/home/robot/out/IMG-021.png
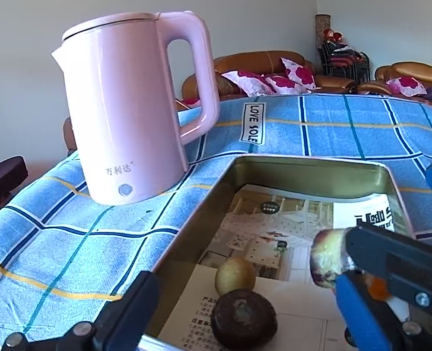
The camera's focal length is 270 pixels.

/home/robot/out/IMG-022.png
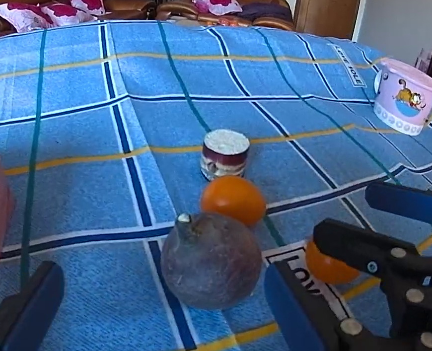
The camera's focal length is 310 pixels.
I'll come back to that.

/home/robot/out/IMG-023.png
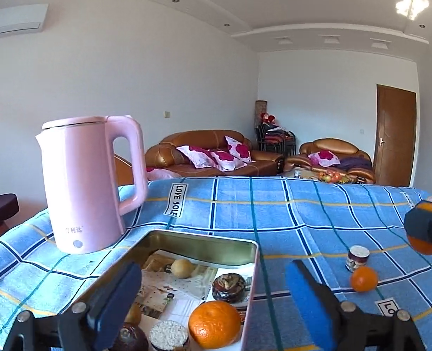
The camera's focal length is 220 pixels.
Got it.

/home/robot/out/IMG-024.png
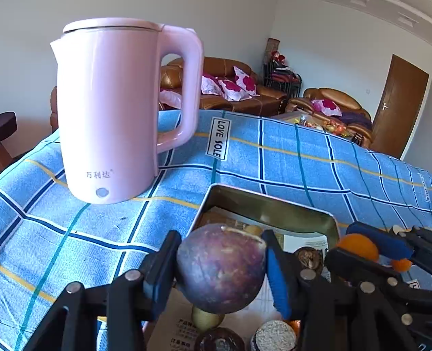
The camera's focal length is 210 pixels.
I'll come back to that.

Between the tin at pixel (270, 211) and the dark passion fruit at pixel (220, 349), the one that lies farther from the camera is the tin.
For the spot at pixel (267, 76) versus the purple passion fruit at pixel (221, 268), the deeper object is the spot at pixel (267, 76).
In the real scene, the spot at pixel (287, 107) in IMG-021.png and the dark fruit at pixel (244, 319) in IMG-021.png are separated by 0.357 metres, point to point.
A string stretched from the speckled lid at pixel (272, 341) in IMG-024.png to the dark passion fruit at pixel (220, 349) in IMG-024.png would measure 0.037 metres.
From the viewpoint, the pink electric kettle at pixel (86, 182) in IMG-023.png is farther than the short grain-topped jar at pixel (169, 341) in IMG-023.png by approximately 0.159 metres.
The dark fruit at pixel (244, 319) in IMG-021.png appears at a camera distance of 0.124 metres.
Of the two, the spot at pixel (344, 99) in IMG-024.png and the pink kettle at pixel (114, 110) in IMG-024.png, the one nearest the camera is the pink kettle at pixel (114, 110) in IMG-024.png.
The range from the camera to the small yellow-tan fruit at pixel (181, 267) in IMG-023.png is 0.239 metres.
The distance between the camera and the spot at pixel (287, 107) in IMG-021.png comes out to 0.410 metres.
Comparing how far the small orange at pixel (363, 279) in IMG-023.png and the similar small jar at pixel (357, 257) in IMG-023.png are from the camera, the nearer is the small orange.
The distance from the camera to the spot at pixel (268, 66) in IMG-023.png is 4.302 metres.
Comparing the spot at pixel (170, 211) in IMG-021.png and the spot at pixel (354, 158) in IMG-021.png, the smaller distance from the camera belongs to the spot at pixel (170, 211) in IMG-021.png.
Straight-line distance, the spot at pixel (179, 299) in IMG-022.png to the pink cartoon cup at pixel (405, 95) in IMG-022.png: 0.392 metres.
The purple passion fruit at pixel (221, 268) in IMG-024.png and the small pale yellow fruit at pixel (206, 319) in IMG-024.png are 0.077 metres apart.
